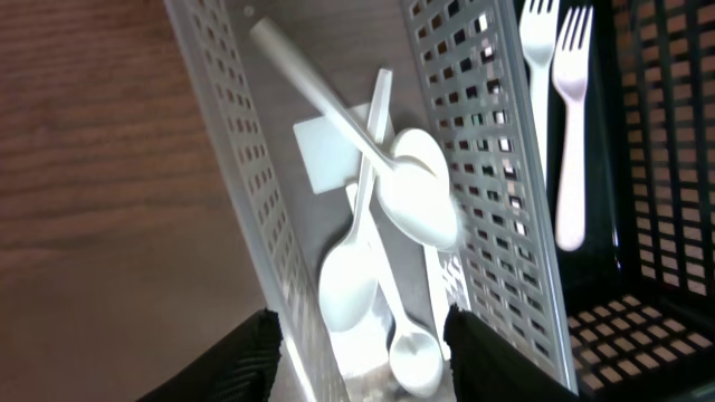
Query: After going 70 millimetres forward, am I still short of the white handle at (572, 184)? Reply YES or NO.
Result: YES
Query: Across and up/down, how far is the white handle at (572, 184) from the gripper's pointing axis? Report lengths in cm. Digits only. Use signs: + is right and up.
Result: 14.6, -2.6
